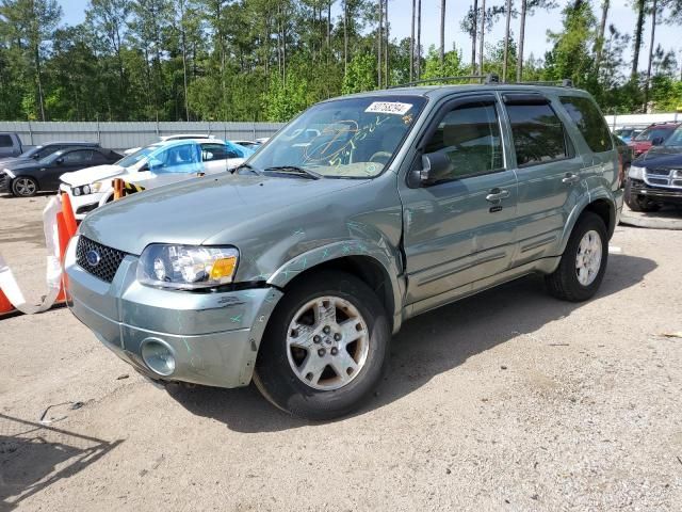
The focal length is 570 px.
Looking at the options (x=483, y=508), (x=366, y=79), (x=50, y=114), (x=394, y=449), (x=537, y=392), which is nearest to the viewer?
(x=483, y=508)

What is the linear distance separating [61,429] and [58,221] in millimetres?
2040

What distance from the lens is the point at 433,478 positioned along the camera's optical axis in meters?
2.73

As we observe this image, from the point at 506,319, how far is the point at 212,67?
65750 mm

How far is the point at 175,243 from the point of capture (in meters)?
2.83

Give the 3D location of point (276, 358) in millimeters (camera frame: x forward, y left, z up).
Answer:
(3014, 341, -543)

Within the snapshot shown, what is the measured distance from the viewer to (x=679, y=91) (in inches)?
1735

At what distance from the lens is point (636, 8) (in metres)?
47.6

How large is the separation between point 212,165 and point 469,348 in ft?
33.0

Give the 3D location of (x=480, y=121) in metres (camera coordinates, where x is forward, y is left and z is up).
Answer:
(4.14, -1.01, 0.98)

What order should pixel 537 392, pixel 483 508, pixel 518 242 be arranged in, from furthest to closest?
pixel 518 242 → pixel 537 392 → pixel 483 508

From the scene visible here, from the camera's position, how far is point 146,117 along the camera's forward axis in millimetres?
65875

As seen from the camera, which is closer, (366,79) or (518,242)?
(518,242)

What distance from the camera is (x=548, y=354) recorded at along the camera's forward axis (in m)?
4.12

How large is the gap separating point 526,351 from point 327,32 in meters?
62.7

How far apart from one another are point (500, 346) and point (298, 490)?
85.0 inches

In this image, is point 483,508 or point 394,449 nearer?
point 483,508

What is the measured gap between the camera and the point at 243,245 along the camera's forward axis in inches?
111

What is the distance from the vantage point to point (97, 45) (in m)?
61.9

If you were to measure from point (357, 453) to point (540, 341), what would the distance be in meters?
2.05

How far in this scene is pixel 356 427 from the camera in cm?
320

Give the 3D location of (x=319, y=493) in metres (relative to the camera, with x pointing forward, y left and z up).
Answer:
(2.66, 0.10, -1.11)
